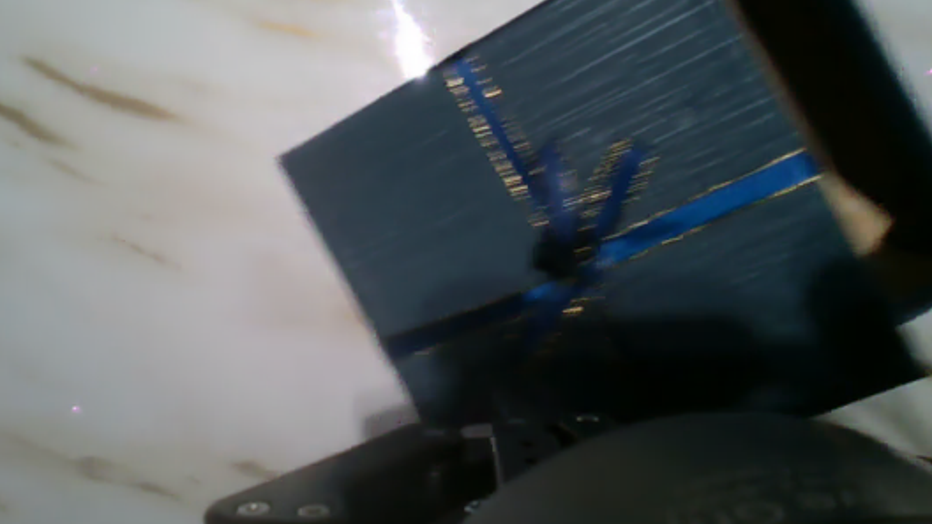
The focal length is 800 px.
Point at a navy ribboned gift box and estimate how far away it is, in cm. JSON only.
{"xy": [699, 59], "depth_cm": 23.4}
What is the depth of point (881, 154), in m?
0.287
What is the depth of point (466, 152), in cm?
25.7
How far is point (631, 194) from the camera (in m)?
0.245
